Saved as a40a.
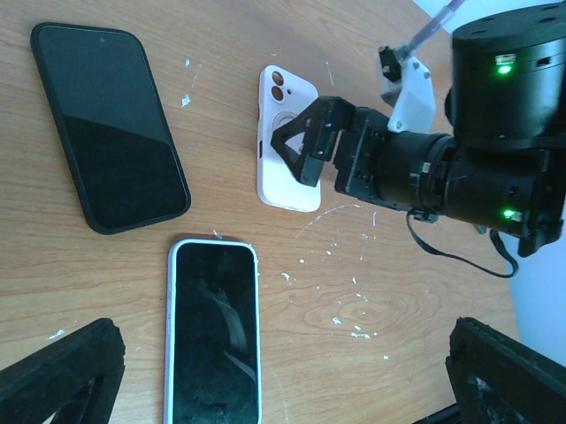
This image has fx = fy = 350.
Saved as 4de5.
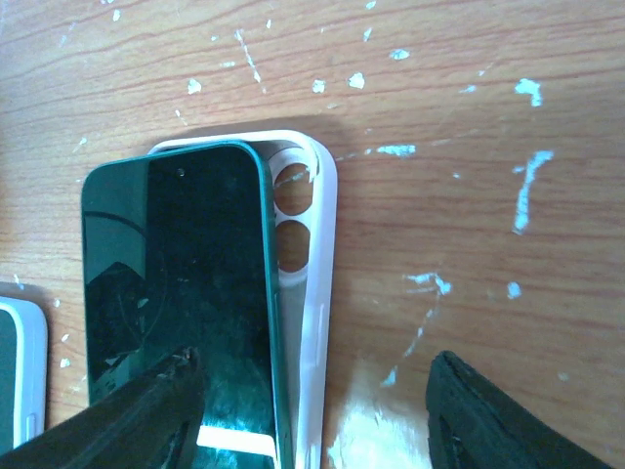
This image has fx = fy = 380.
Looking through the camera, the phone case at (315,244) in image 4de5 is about 0.109 meters away.
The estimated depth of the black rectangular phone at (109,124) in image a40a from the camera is 0.244 meters.
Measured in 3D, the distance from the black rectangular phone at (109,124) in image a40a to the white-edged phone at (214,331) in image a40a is 0.170 meters.
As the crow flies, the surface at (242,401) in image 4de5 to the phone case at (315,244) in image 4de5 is 0.049 meters.
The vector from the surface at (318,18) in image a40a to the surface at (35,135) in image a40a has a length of 0.373 meters.
